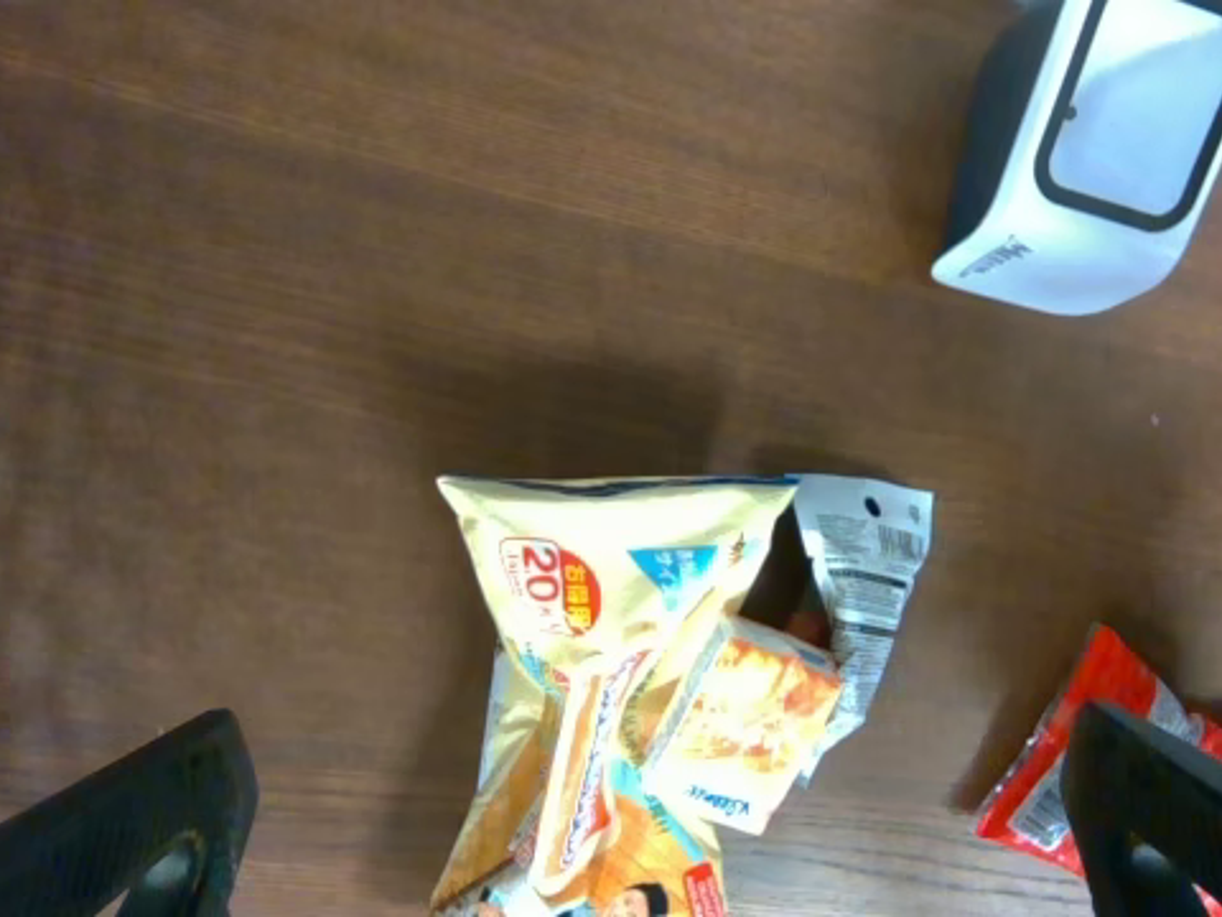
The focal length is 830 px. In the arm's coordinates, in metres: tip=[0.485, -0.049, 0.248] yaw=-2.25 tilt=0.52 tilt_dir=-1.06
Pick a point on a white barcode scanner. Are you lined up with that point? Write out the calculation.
White barcode scanner: pixel (1116, 77)
Going straight down, the gripper lands at: (546, 574)
Gap right in the image ≈ 0.212 m
Gap up in the image ≈ 0.185 m
Image right, in the arm's axes = (cos(yaw), sin(yaw)) = (cos(-2.25), sin(-2.25)) = (-0.628, -0.778)
Image up, in the arm's axes = (-sin(yaw), cos(yaw)) = (0.778, -0.628)
Move = gap right × image right + gap up × image up = 0.212 × (-0.628, -0.778) + 0.185 × (0.778, -0.628) = (0.011, -0.281) m
New position = tip + move = (0.485, -0.049) + (0.011, -0.281) = (0.496, -0.330) m
Distance to move = √(0.011² + (-0.281)²) = 0.281 m
Lined up (within 0.02 m)? 0.281 ≥ 0.02, so no
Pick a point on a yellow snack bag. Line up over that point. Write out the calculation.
Yellow snack bag: pixel (744, 727)
Going straight down, the gripper lands at: (546, 574)
Gap right in the image ≈ 0.075 m
Gap up in the image ≈ -0.061 m
Image right, in the arm's axes = (cos(yaw), sin(yaw)) = (cos(-2.25), sin(-2.25)) = (-0.628, -0.778)
Image up, in the arm's axes = (-sin(yaw), cos(yaw)) = (0.778, -0.628)
Move = gap right × image right + gap up × image up = 0.075 × (-0.628, -0.778) + (-0.061) × (0.778, -0.628) = (-0.095, -0.020) m
New position = tip + move = (0.485, -0.049) + (-0.095, -0.020) = (0.390, -0.069) m
Distance to move = √((-0.095)² + (-0.020)²) = 0.097 m
Already lined up (within 0.02 m)? 0.097 ≥ 0.02, so no
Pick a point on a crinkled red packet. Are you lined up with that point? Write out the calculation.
Crinkled red packet: pixel (1022, 813)
Going straight down, the gripper lands at: (546, 574)
Gap right in the image ≈ 0.228 m
Gap up in the image ≈ -0.125 m
Image right, in the arm's axes = (cos(yaw), sin(yaw)) = (cos(-2.25), sin(-2.25)) = (-0.628, -0.778)
Image up, in the arm's axes = (-sin(yaw), cos(yaw)) = (0.778, -0.628)
Move = gap right × image right + gap up × image up = 0.228 × (-0.628, -0.778) + (-0.125) × (0.778, -0.628) = (-0.240, -0.099) m
New position = tip + move = (0.485, -0.049) + (-0.240, -0.099) = (0.245, -0.148) m
Distance to move = √((-0.240)² + (-0.099)²) = 0.260 m
Lined up (within 0.02 m)? 0.260 ≥ 0.02, so no
